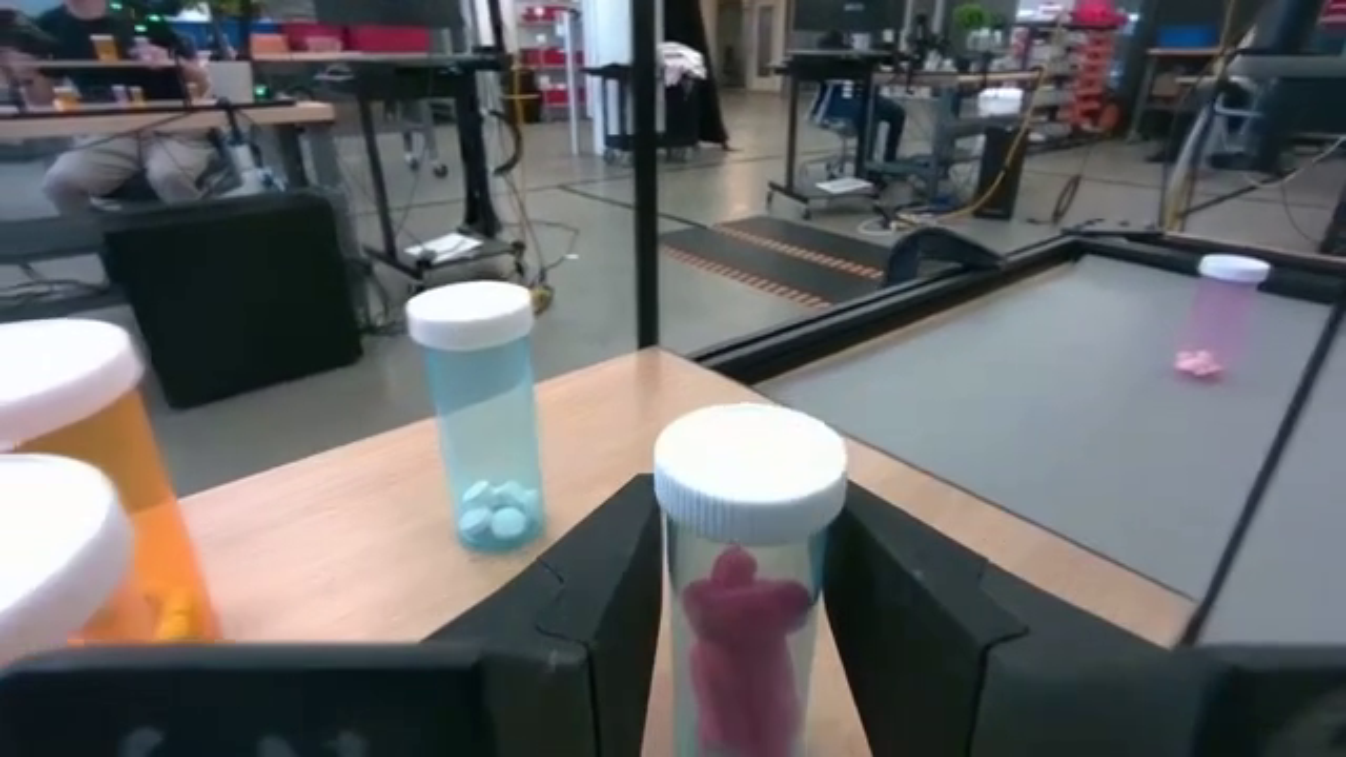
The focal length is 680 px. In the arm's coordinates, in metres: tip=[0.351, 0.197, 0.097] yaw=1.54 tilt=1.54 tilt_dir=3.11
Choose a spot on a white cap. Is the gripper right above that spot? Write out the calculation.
White cap: at (749, 459)
Where the gripper would land: (742, 503)
Error right in the image ≈ -0.001 m
Error up in the image ≈ -0.010 m (measured in the arm's xy plane; from this camera angle, the point appears above the landing spot)
Image right, in the arm's axes = (cos(yaw), sin(yaw)) = (cos(1.54), sin(1.54)) = (0.031, 1.000)
Image up, in the arm's axes = (-sin(yaw), cos(yaw)) = (-1.000, 0.031)
Move = error right × image right + error up × image up = -0.001 × (0.031, 1.000) + (-0.010) × (-1.000, 0.031) = (0.010, -0.001) m
New position = tip + move = (0.351, 0.197) + (0.010, -0.001) = (0.361, 0.196) m
Distance to move = √(0.010² + (-0.001)²) = 0.010 m
Lined up (within 0.02 m)? 0.010 < 0.02, so yes
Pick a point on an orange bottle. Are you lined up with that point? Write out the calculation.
Orange bottle: at (72, 408)
Where the gripper would land: (742, 503)
Error right in the image ≈ -0.105 m
Error up in the image ≈ 0.001 m
Image right, in the arm's axes = (cos(yaw), sin(yaw)) = (cos(1.54), sin(1.54)) = (0.031, 1.000)
Image up, in the arm's axes = (-sin(yaw), cos(yaw)) = (-1.000, 0.031)
Move = error right × image right + error up × image up = -0.105 × (0.031, 1.000) + 0.001 × (-1.000, 0.031) = (-0.004, -0.105) m
New position = tip + move = (0.351, 0.197) + (-0.004, -0.105) = (0.347, 0.092) m
Distance to move = √((-0.004)² + (-0.105)²) = 0.105 m
Lined up (within 0.02 m)? 0.105 ≥ 0.02, so no
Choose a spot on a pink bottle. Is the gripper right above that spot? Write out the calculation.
Pink bottle: at (1231, 272)
Where the gripper would land: (742, 503)
Error right in the image ≈ 0.265 m
Error up in the image ≈ 0.239 m
Image right, in the arm's axes = (cos(yaw), sin(yaw)) = (cos(1.54), sin(1.54)) = (0.031, 1.000)
Image up, in the arm's axes = (-sin(yaw), cos(yaw)) = (-1.000, 0.031)
Move = error right × image right + error up × image up = 0.265 × (0.031, 1.000) + 0.239 × (-1.000, 0.031) = (-0.231, 0.272) m
New position = tip + move = (0.351, 0.197) + (-0.231, 0.272) = (0.120, 0.469) m
Distance to move = √((-0.231)² + 0.272²) = 0.357 m
Lined up (within 0.02 m)? 0.357 ≥ 0.02, so no
